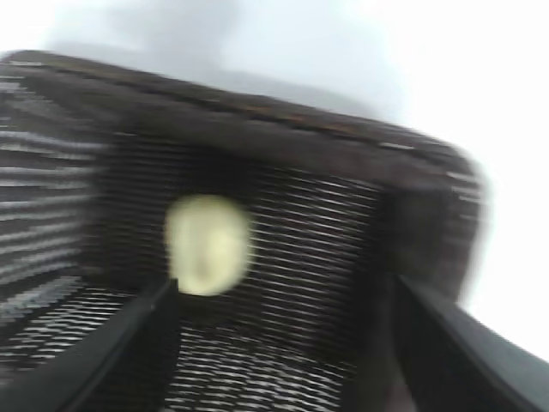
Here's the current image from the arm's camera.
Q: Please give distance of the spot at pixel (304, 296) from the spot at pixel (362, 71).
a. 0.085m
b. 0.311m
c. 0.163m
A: c. 0.163m
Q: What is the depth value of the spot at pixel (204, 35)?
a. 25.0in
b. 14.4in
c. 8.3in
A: b. 14.4in
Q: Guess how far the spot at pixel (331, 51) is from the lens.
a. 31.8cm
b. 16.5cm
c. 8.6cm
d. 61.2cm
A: a. 31.8cm
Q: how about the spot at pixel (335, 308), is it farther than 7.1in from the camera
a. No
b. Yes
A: b. Yes
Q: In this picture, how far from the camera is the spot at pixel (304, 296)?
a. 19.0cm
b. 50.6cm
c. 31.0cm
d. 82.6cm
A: c. 31.0cm
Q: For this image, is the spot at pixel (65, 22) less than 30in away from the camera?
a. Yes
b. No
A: a. Yes
